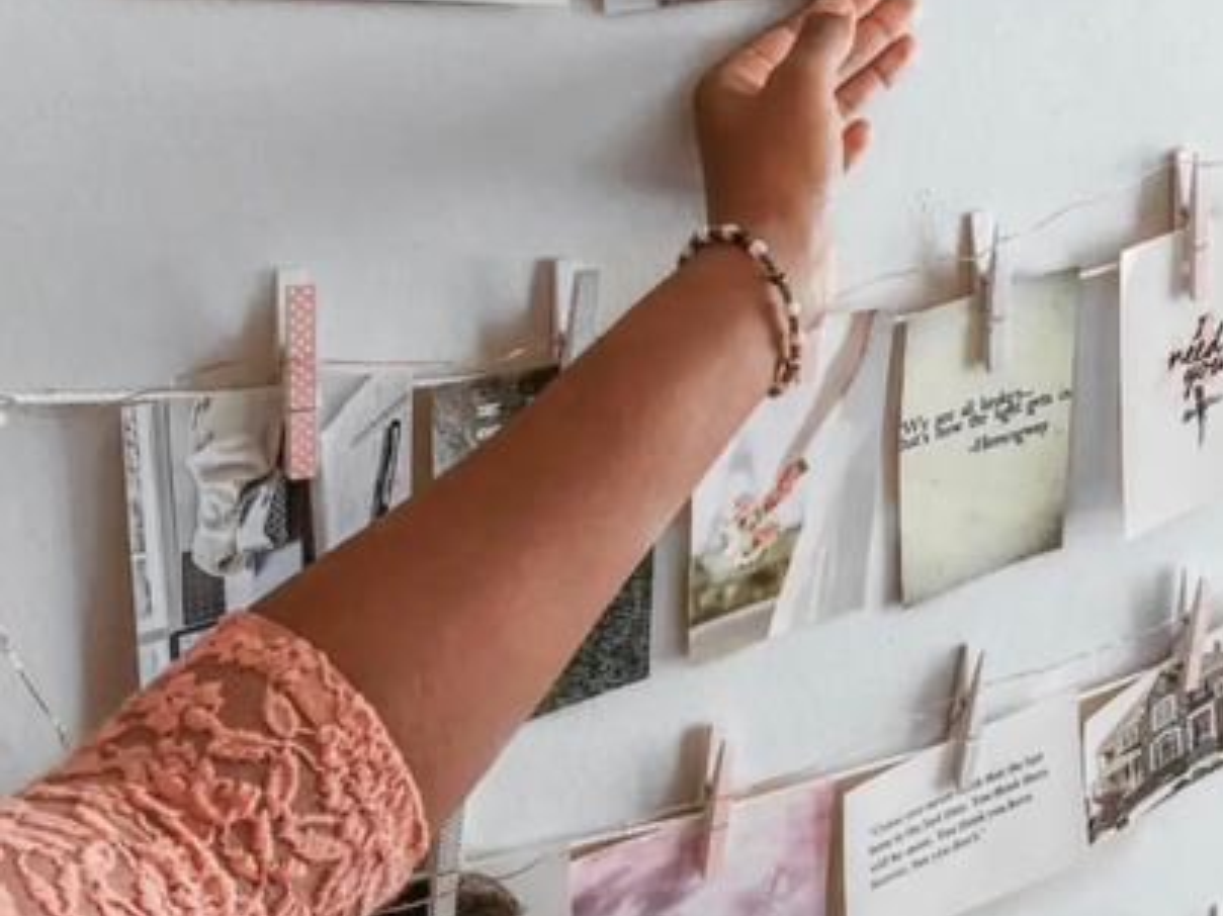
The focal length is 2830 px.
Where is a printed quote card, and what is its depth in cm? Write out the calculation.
Pixel: (984, 438)
Edges: (945, 589), (1024, 280)
Apparent size = sqrt((1024 - 945)**2 + (589 - 280)**2) = 319 px
Physical size ~ 14.7 cm
Depth = focal length * physical size / apparent size = 2830 * 14.7 / 319 = 130.4 cm
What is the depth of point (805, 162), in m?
1.129
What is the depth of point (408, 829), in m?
0.908
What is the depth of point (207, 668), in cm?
89.9
